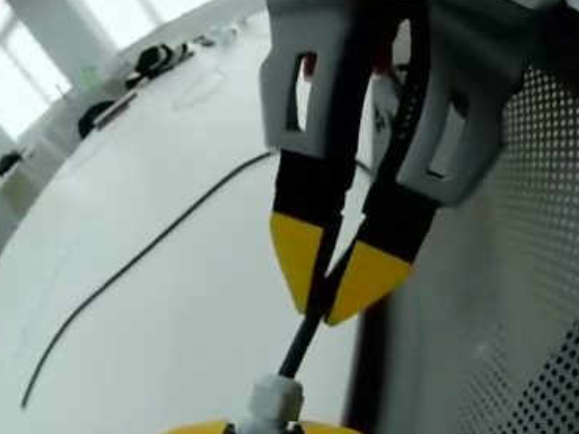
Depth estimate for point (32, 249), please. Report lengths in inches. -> 26.5 in.
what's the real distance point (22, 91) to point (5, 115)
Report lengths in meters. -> 0.422 m.
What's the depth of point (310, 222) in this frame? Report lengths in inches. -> 4.4 in.
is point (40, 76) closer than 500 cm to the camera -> Yes.
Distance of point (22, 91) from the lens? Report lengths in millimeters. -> 2334 mm.
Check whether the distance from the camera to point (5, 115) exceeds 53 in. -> Yes.
